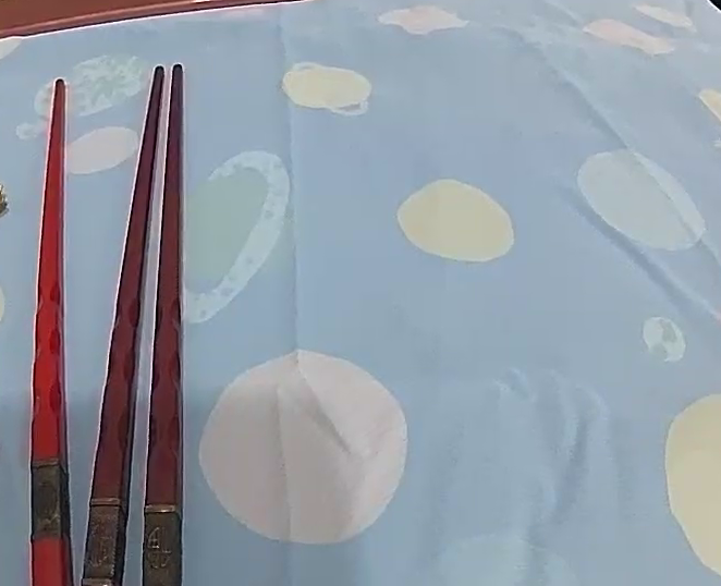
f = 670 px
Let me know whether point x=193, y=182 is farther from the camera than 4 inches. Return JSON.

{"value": true}

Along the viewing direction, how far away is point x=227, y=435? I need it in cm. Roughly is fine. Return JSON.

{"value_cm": 15}

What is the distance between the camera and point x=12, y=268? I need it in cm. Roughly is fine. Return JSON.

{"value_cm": 19}

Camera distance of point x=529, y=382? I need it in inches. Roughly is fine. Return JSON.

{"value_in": 6}

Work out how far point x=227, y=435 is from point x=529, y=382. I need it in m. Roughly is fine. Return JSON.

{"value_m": 0.07}

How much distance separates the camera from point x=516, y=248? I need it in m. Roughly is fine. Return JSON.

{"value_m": 0.19}

